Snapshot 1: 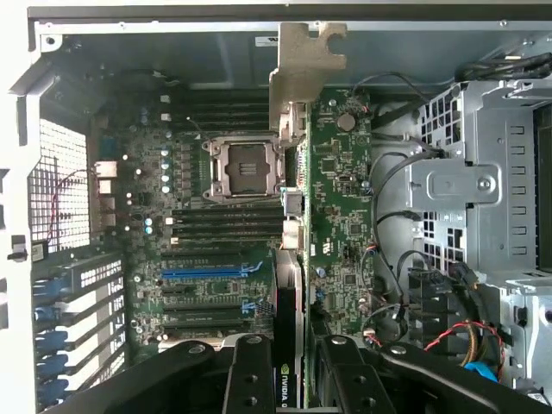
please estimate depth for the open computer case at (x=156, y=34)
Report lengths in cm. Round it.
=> 24 centimetres
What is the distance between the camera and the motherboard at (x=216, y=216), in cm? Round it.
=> 38 centimetres
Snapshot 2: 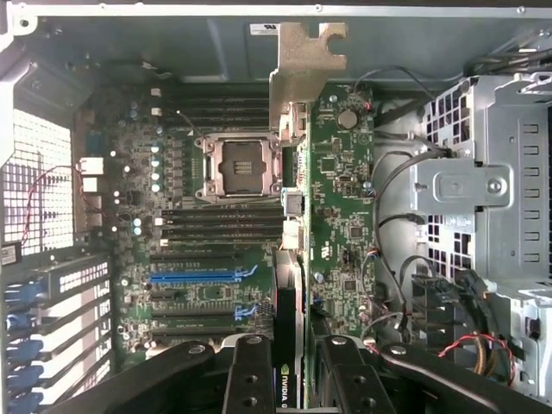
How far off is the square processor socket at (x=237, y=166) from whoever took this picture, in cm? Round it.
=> 36 centimetres
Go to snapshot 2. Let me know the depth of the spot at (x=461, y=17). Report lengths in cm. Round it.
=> 23 centimetres
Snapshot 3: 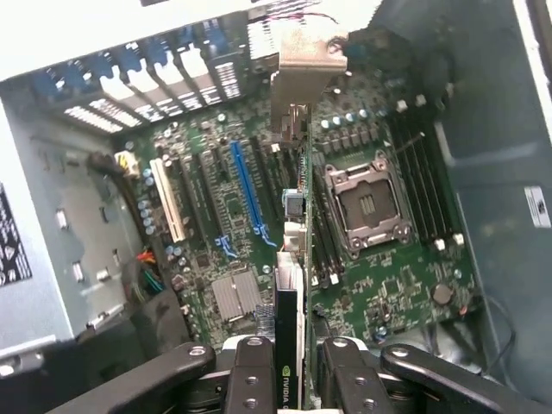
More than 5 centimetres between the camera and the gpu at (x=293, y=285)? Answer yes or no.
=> Yes
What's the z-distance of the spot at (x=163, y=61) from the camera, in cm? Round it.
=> 24 centimetres
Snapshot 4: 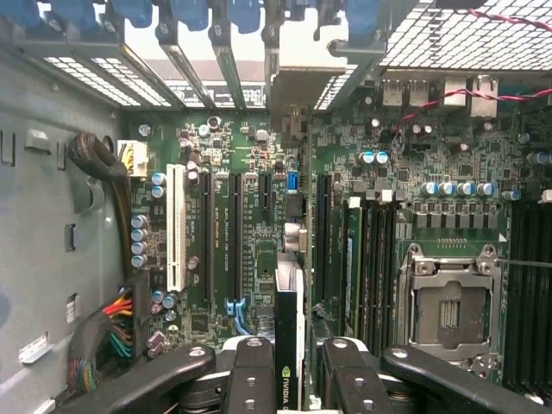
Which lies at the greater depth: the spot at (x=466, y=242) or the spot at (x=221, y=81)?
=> The spot at (x=466, y=242)
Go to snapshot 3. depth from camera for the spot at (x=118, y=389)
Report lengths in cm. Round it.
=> 8 centimetres
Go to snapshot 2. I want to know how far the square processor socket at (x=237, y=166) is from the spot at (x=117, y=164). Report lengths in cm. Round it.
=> 13 centimetres
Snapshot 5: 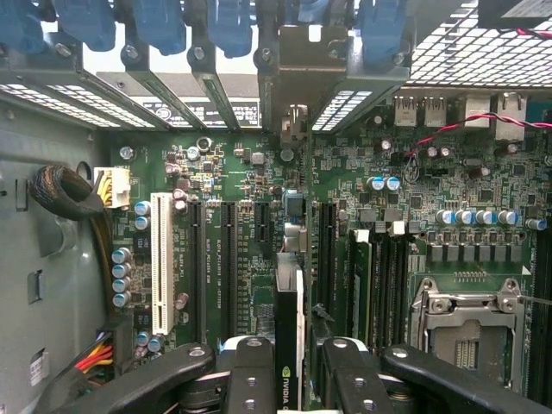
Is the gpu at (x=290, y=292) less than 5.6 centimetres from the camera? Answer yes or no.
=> No
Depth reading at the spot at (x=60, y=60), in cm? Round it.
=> 10 centimetres
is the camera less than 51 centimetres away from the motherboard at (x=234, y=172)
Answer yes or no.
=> Yes
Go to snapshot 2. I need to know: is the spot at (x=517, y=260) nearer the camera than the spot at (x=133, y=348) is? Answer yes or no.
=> Yes
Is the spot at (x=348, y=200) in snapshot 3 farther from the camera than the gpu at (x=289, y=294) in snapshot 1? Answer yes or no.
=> Yes
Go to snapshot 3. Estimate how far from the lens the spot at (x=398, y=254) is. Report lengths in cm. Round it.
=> 36 centimetres
